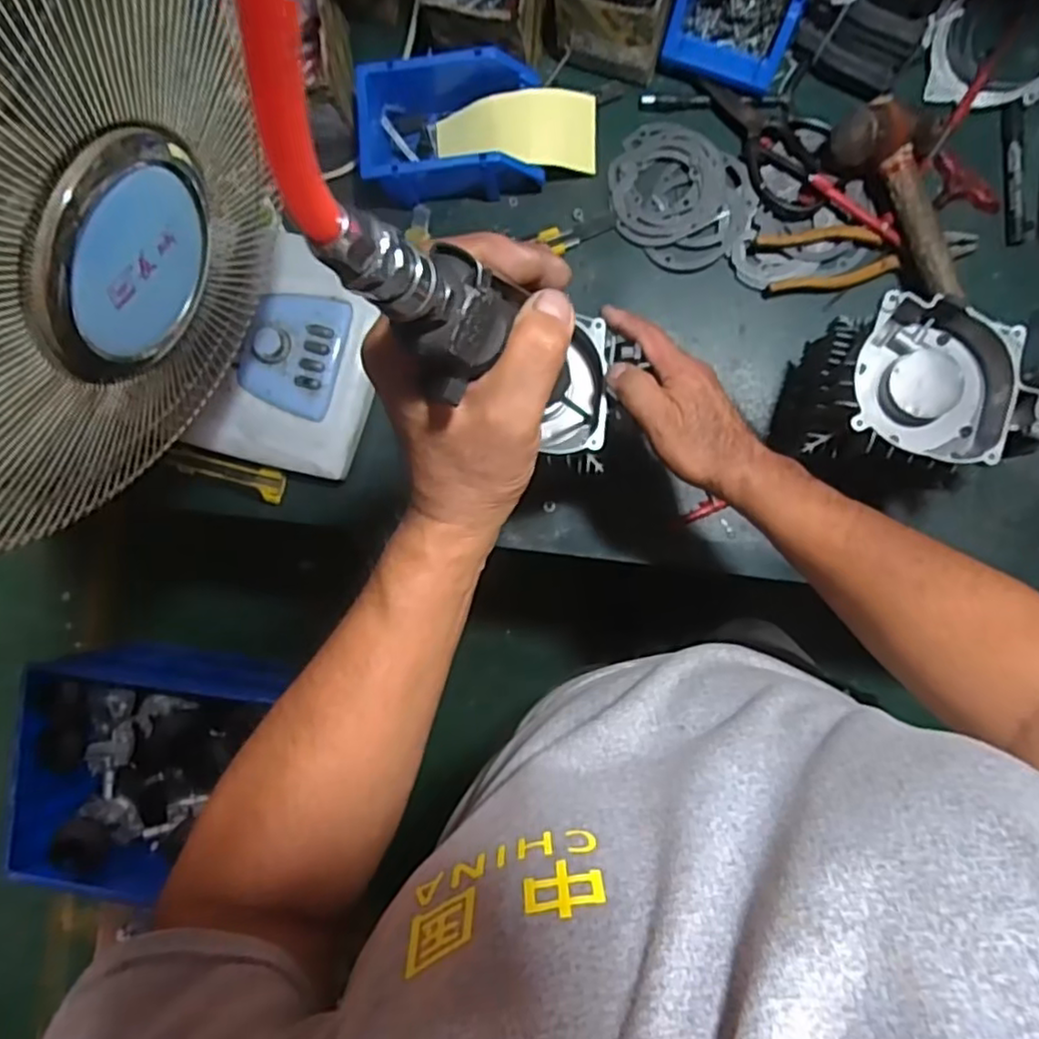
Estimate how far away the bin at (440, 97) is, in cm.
69.0
